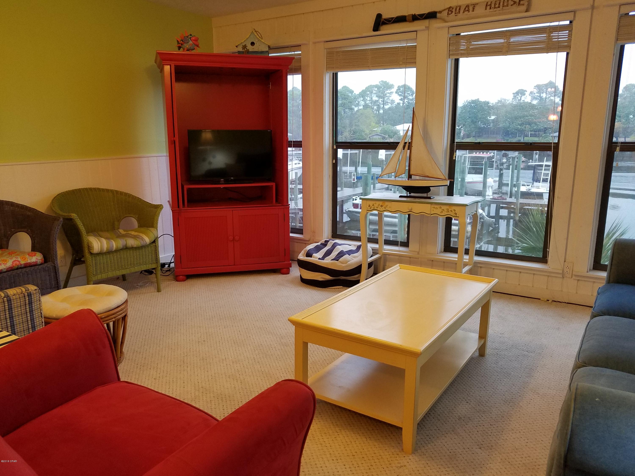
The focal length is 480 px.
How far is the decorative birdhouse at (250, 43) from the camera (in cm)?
402.2
